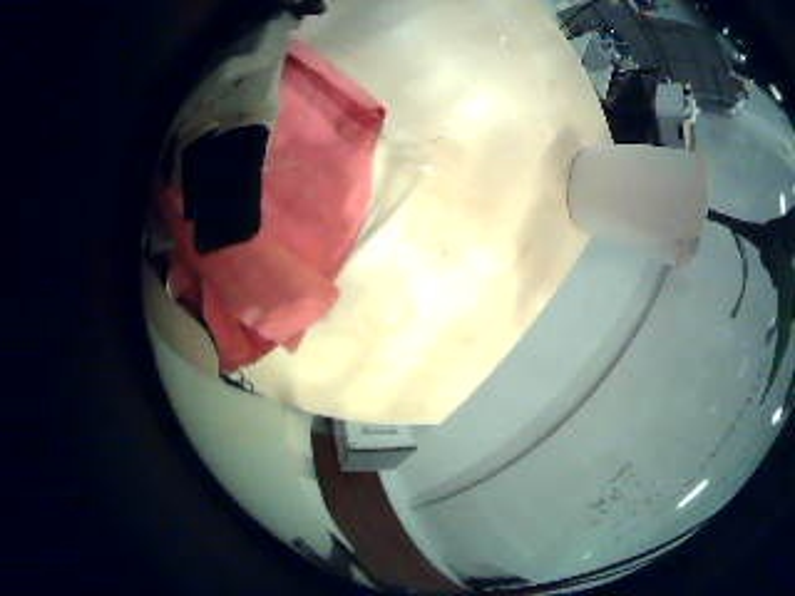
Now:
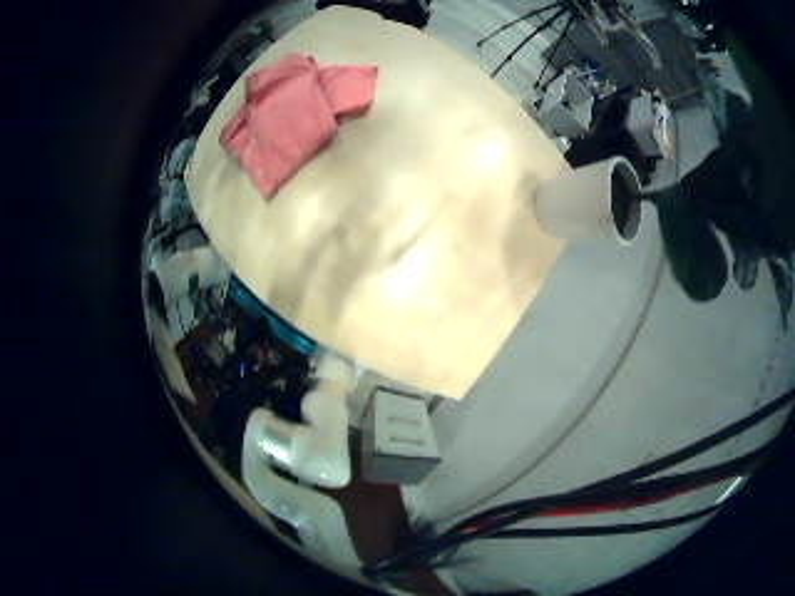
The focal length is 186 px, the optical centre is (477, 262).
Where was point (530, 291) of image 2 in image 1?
[540, 301]
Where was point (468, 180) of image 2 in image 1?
[477, 118]
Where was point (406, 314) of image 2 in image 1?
[362, 356]
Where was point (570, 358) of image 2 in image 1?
[557, 354]
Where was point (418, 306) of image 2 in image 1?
[380, 344]
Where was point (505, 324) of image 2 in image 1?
[504, 343]
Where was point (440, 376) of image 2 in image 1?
[420, 408]
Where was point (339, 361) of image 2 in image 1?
[287, 411]
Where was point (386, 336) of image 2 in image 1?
[338, 382]
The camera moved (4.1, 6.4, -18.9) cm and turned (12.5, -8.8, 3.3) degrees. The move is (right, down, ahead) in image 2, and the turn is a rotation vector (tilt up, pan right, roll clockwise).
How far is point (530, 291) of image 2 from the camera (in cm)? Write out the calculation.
In image 1: (540, 301)
Lens distortion: small
Without the rotation = (540, 301) rotated by (-12.5, 8.8, -3.3) degrees = (584, 346)
Disparity in y = 346 − 291 = 55 px
Pixels from centre = 346 − 262 = 84 px
Depth = (focal length × move down − pixels from centre × move ahead) / disparity = (186 × 6.4 − 84 × (-18.9)) / 55 = (1190.4 − (-1587.6)) / 55 = 2778 / 55 = 50.5 cm
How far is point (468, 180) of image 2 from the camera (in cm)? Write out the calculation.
In image 1: (477, 118)
Lens distortion: too large to triangulate
Estimated depth ≈ 39.3 cm
